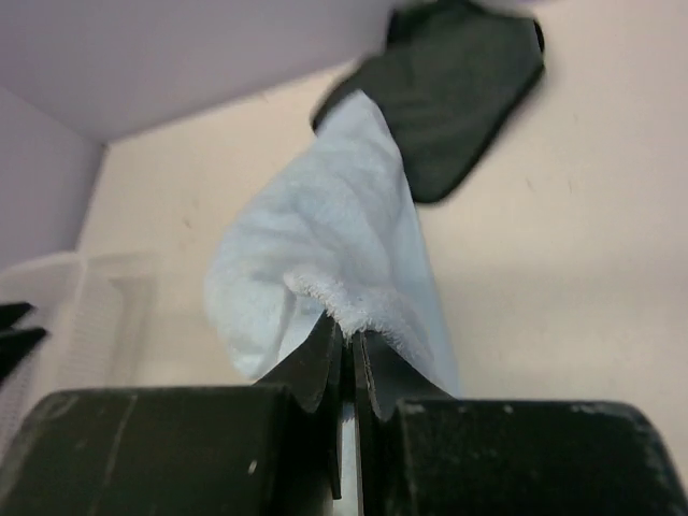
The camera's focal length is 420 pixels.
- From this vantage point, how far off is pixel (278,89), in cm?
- 69.7cm
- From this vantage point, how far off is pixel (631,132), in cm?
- 43.4cm
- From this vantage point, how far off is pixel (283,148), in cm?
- 64.7cm
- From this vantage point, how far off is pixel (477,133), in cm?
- 49.9cm
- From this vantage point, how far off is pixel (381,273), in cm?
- 41.8cm
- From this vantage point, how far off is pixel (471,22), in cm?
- 56.2cm
